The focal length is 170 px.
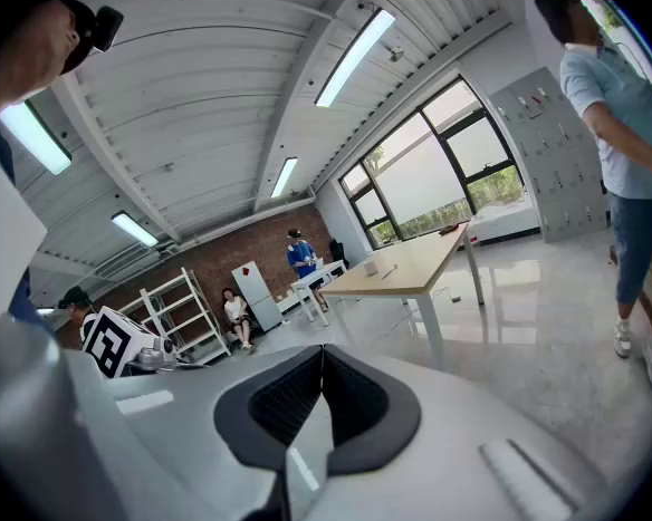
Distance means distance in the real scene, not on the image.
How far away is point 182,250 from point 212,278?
0.904 meters

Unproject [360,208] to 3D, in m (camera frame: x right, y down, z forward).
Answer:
(0.867, -1.344, 4.167)

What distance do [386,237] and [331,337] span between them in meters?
2.856

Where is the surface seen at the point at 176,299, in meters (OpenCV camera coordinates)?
(-3.255, 0.837, 2.928)

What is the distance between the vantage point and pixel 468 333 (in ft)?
3.225

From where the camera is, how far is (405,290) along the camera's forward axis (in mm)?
686

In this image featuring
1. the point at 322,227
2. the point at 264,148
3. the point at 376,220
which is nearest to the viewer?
the point at 264,148

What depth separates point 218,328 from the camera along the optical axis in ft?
9.899

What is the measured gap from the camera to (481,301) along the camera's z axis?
1130 millimetres

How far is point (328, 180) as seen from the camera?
13.469 ft

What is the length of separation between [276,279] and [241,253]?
1.053 metres

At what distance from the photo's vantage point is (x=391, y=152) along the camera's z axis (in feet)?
9.446

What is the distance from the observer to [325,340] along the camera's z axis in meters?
1.925

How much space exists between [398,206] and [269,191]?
287.9 cm

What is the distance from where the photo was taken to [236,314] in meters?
3.016

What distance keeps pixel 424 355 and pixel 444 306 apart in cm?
63.5

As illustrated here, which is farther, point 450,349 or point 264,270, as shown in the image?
point 264,270

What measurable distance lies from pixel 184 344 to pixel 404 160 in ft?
19.228

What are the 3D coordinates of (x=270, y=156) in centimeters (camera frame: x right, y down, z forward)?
(-81.2, -153.3, 220.9)

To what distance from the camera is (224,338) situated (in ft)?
10.609

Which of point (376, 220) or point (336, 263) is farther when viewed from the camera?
point (376, 220)

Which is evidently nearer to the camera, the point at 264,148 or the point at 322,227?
the point at 264,148

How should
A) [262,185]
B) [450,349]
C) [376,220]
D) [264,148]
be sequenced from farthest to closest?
1. [376,220]
2. [262,185]
3. [264,148]
4. [450,349]
